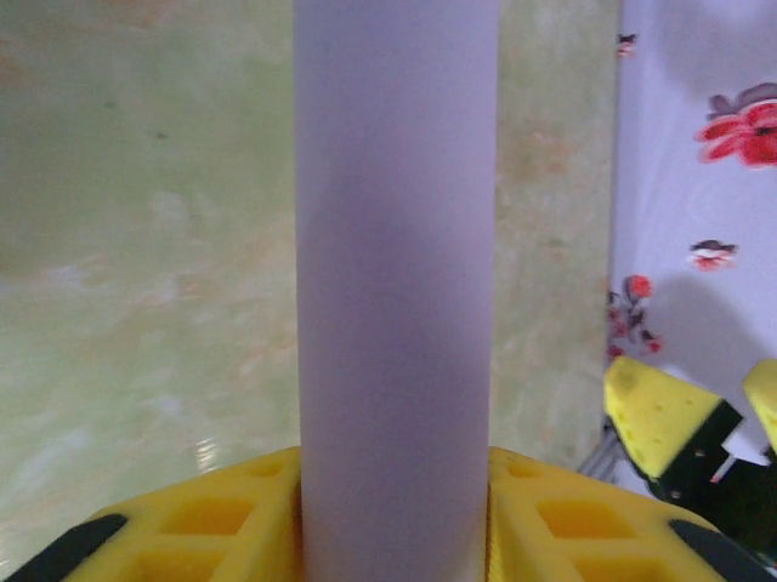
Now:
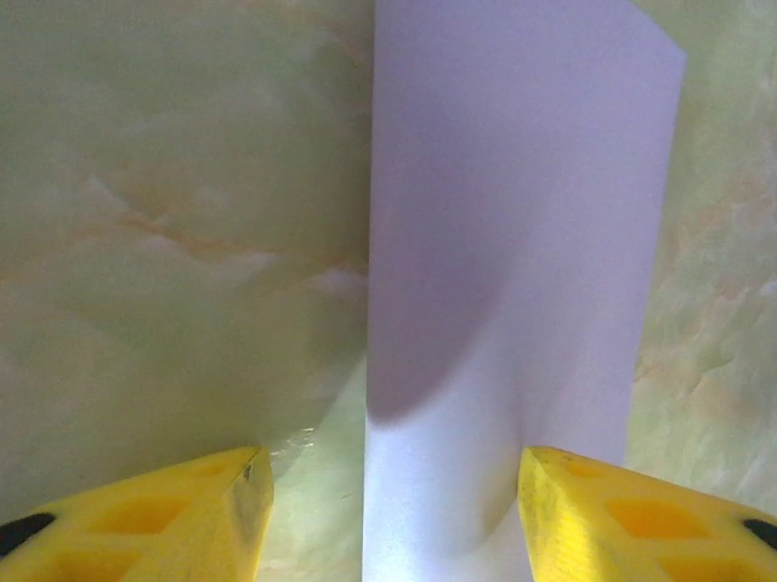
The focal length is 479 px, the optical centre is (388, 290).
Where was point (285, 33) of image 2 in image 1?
out of view
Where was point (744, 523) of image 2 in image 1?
on the gripper
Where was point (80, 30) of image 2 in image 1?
out of view
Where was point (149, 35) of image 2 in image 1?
out of view
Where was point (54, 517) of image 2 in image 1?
on the gripper
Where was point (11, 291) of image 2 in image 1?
out of view
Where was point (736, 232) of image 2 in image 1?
hidden
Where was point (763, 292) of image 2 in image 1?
hidden
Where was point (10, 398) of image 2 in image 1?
out of view
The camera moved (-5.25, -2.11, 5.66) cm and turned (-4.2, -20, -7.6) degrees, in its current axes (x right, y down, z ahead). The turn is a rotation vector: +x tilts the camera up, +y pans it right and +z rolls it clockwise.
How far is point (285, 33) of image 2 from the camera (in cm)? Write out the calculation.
Same point in image 1: out of view, so can't triangulate
Estimated depth ≈ 7.9 cm
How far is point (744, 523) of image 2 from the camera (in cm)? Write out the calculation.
Same point in image 1: it moves with the camera, so can't triangulate
Estimated depth ≈ 6.2 cm
